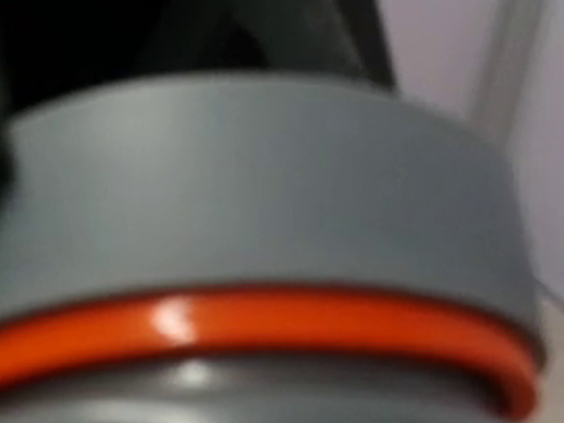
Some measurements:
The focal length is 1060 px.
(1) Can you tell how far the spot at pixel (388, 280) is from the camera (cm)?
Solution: 6.4cm
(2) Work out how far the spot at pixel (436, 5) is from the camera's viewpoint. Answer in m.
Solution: 0.923m
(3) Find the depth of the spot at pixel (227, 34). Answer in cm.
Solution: 13.8cm
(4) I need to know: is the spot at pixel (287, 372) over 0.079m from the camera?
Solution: No
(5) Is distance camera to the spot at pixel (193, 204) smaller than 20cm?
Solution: Yes
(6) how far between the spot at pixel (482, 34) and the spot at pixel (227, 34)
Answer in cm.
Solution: 85.8cm
